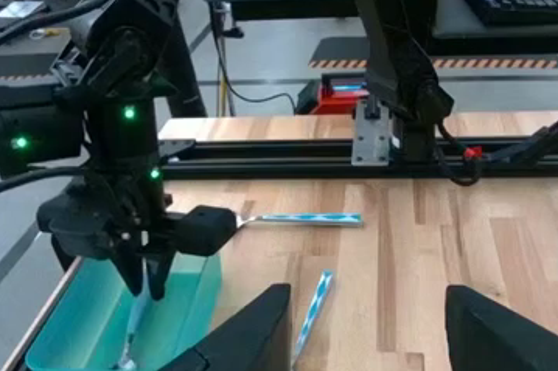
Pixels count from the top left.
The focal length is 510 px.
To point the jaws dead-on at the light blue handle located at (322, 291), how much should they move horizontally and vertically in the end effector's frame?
You'd move 0.014 metres to the left and 0.194 metres down.
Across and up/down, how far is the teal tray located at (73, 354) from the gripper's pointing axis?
The sideways and vertical offset from the gripper's axis to the teal tray located at (73, 354) is 0.246 metres to the left and 0.225 metres down.
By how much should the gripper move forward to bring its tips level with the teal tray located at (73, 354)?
Roughly 0.299 metres.
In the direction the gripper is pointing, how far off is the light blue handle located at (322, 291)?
Roughly 0.367 metres.
